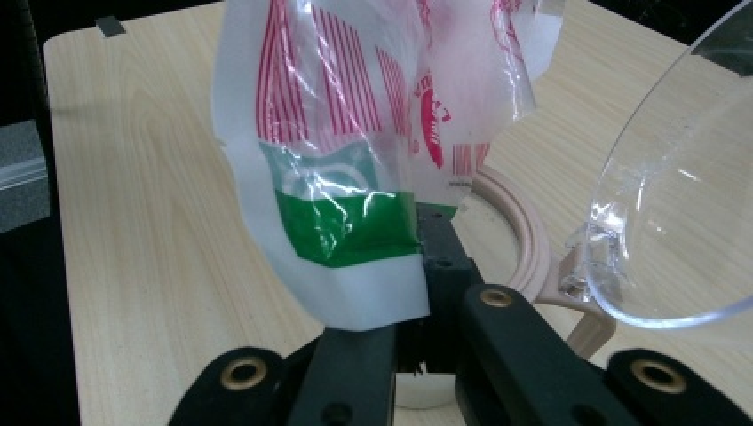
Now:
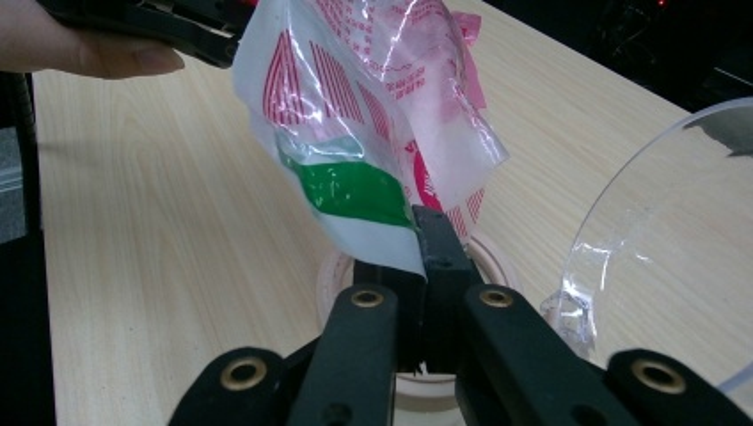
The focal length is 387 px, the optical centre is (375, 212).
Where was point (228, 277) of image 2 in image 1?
[240, 240]
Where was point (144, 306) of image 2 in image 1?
[158, 269]
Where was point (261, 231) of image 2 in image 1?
hidden
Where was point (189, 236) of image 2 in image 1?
[200, 202]
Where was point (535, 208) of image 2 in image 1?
[557, 165]
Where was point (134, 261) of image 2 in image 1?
[147, 227]
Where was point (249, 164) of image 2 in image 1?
hidden
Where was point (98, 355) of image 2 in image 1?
[114, 317]
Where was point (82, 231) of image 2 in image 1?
[96, 200]
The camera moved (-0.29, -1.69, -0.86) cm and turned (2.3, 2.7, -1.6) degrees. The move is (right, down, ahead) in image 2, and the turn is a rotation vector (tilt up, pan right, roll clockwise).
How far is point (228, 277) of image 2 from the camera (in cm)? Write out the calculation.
In image 1: (240, 240)
Lens distortion: small
Without the rotation = (240, 240) rotated by (-2.3, -2.7, 1.6) degrees = (218, 252)
Disparity in y = 252 - 277 = -25 px
Pixels from centre = 252 - 212 = 40 px
Depth = (focal length · move down - pixels from centre · move ahead) / disparity = (387 · (-1.69) - 40 · (-0.86)) / (-25) = (-654.03 - (-34.4)) / (-25) = -619.63 / (-25) = 24.8 cm
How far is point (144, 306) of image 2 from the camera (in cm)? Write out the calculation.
In image 1: (158, 269)
Lens distortion: small
Without the rotation = (158, 269) rotated by (-2.3, -2.7, 1.6) degrees = (130, 280)
Disparity in y = 280 - 306 = -26 px
Pixels from centre = 280 - 212 = 68 px
Depth = (focal length · move down - pixels from centre · move ahead) / disparity = (387 · (-1.69) - 68 · (-0.86)) / (-26) = (-654.03 - (-58.48)) / (-26) = -595.55 / (-26) = 22.9 cm
